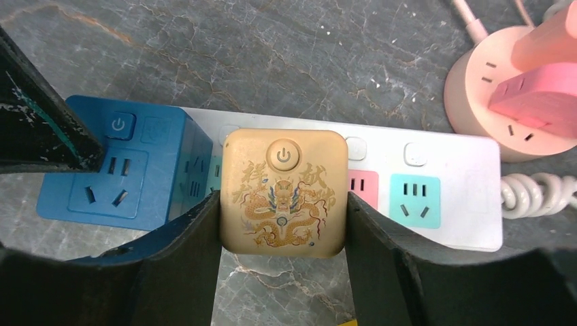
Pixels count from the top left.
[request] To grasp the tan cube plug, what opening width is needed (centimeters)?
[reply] 5.5
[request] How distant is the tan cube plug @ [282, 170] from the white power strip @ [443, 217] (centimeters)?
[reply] 12.7
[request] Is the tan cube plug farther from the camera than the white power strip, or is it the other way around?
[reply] white power strip
